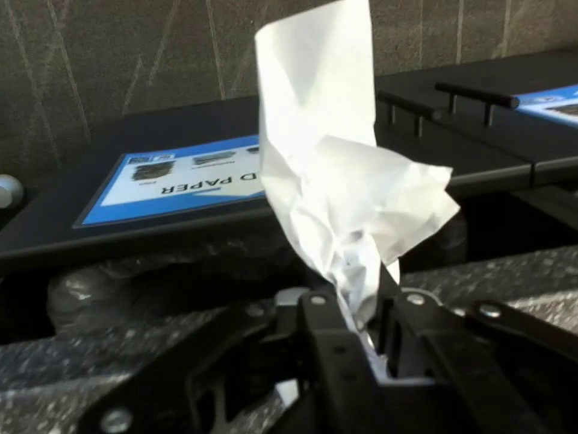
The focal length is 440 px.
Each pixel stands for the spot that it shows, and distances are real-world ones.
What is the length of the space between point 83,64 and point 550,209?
89.0 cm

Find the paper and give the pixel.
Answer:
(318, 138)

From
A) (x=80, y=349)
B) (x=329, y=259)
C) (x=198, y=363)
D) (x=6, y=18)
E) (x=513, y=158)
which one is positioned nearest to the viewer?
(x=198, y=363)

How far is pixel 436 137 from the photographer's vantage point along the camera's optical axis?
48.8 cm

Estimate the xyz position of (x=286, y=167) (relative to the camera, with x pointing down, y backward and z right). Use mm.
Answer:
(-17, -155, -1)

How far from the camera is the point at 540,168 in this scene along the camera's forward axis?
385 millimetres

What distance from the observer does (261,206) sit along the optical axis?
0.358 metres

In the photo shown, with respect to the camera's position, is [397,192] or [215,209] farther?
[215,209]

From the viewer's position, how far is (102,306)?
399 millimetres

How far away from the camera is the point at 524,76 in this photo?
0.759 meters

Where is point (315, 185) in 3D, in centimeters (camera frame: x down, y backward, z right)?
(-1.1, -15.3, 0.9)

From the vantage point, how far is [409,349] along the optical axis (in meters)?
0.123

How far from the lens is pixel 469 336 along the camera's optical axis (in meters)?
0.106

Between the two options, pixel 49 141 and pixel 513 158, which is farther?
pixel 49 141

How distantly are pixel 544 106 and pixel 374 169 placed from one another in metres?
0.503

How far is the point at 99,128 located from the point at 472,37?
849 millimetres

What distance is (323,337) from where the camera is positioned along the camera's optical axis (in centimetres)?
10.2

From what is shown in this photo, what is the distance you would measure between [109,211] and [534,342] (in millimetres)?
353
